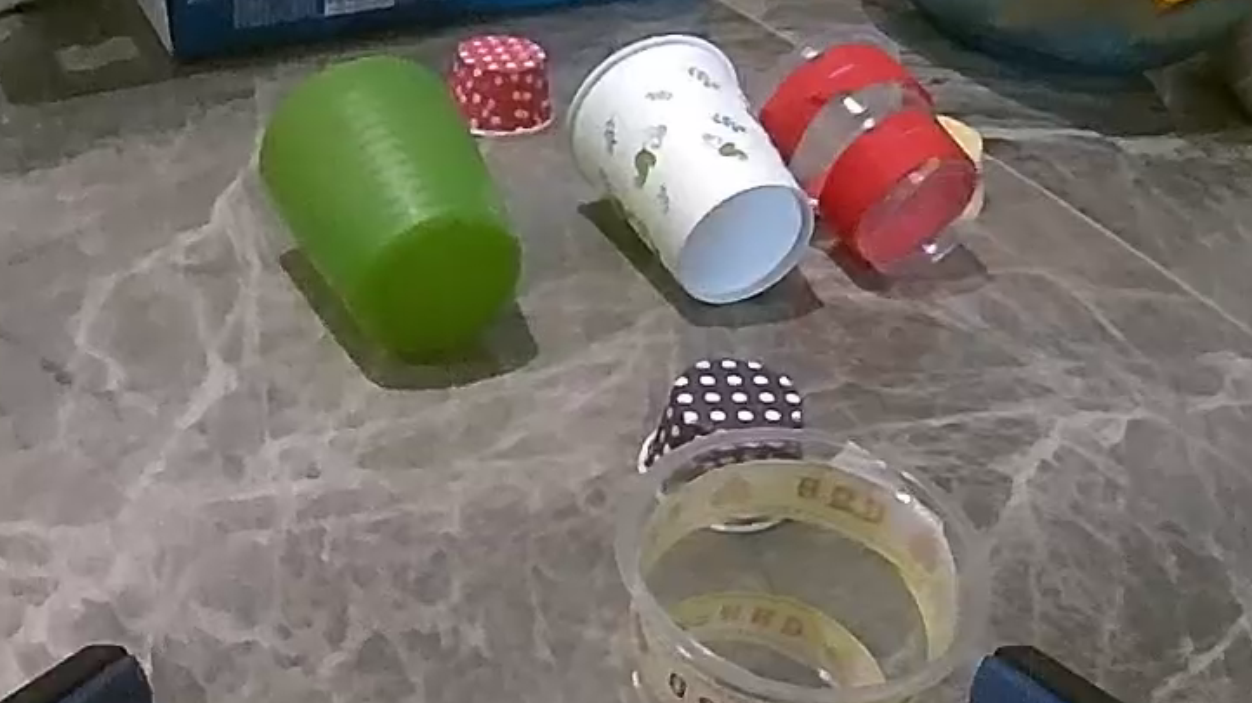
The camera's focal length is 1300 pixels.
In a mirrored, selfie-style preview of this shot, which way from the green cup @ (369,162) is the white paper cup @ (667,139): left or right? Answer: Left
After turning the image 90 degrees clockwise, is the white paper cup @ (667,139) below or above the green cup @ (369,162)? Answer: Below
